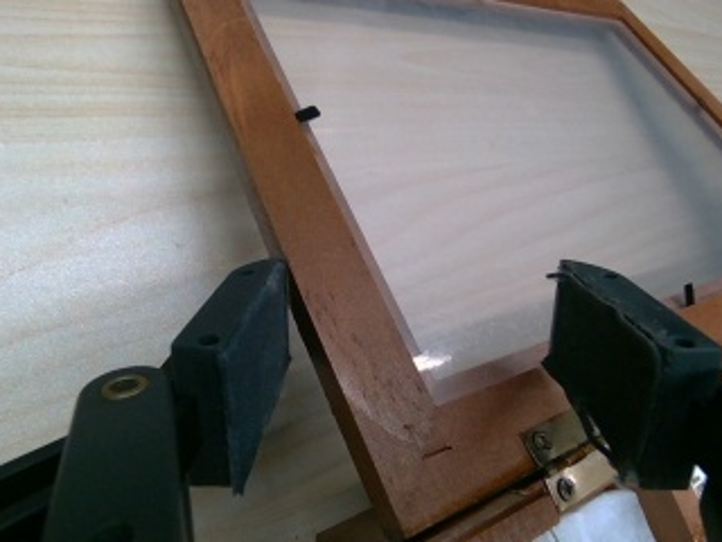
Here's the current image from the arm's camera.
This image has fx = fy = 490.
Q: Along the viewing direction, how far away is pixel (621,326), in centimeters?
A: ~7.2 cm
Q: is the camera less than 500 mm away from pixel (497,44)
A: yes
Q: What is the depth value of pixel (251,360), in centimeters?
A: ~7.4 cm
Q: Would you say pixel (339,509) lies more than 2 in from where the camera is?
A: yes
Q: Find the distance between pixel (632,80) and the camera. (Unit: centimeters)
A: ~28.6 cm
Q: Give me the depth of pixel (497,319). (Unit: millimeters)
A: ~166 mm
